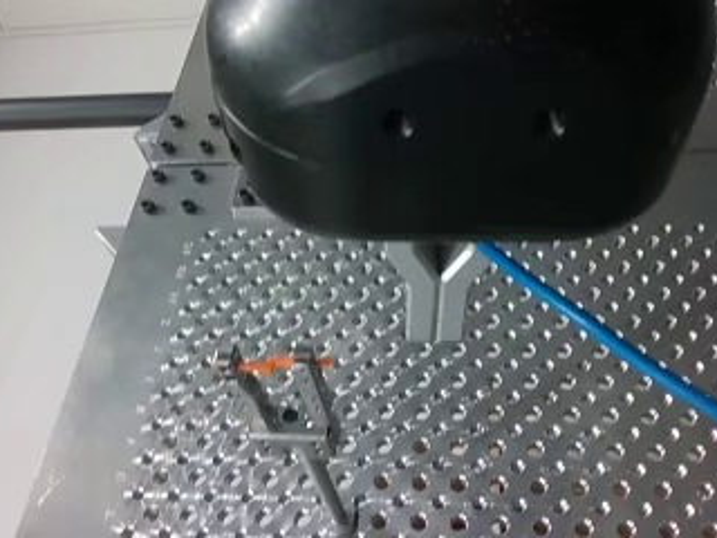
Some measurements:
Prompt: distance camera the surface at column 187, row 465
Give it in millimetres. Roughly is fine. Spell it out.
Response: Three hundred seventy-three millimetres

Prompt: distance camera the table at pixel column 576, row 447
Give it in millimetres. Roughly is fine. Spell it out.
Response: Three hundred fifty-one millimetres

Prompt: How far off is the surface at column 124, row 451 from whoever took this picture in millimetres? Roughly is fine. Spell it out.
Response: Three hundred eighty-three millimetres

